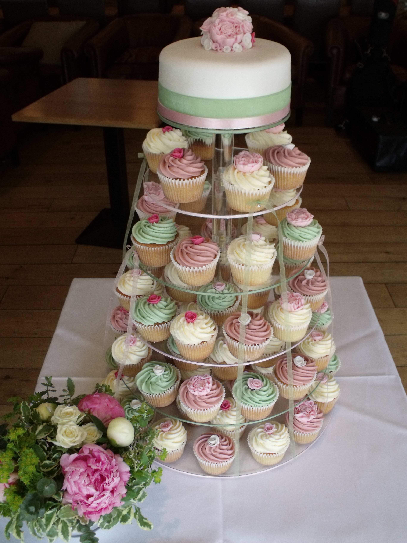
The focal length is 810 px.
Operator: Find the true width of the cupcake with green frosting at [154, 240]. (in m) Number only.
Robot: 0.084
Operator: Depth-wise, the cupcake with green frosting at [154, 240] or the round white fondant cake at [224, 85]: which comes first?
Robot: round white fondant cake
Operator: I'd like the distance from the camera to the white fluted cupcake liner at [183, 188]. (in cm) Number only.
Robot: 136.6
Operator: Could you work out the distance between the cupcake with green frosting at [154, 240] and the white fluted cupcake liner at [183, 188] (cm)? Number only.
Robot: 12.1
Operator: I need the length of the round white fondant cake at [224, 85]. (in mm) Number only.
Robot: 205
